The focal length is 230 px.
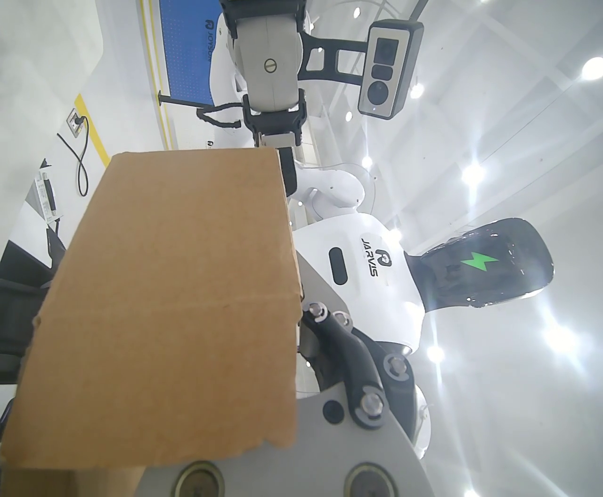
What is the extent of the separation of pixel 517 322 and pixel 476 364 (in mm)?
921

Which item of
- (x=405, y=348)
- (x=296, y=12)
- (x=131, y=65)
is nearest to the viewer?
(x=296, y=12)

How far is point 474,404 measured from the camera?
10.911ft

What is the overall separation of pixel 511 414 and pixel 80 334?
492.3 cm

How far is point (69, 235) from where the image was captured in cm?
120.8

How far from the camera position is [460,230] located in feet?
12.374

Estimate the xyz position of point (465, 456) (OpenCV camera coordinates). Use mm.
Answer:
(2943, 3383, 3359)

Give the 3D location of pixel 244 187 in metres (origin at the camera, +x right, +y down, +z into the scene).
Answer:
(-0.016, -0.025, 0.085)

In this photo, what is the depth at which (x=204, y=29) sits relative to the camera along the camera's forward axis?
2.185m

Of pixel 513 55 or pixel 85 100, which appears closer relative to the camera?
pixel 85 100

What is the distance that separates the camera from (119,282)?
0.061 meters

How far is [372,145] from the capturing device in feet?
16.168

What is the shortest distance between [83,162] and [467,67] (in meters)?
5.190

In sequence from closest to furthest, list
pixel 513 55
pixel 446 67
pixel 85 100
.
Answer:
pixel 85 100
pixel 513 55
pixel 446 67

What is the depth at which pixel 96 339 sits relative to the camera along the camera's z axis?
0.172ft

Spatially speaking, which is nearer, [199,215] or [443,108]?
[199,215]

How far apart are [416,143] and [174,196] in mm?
5271

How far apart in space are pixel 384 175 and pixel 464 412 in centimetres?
455.8

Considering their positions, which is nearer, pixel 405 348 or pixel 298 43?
pixel 298 43

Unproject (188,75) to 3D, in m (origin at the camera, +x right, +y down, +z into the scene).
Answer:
(-1.186, -2.120, 2.569)

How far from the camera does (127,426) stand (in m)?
0.045

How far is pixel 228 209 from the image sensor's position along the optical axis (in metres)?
0.078

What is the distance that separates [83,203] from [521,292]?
78.40 inches
